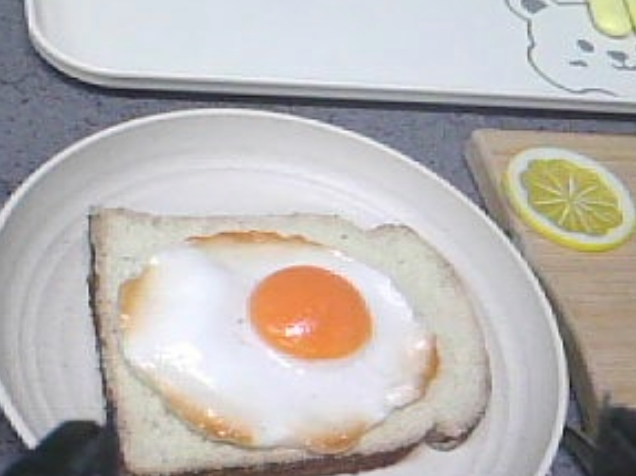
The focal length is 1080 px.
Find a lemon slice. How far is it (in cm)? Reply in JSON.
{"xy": [561, 191], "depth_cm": 45.5}
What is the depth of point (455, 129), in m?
0.492
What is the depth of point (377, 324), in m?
0.365
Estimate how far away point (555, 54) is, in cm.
55.4
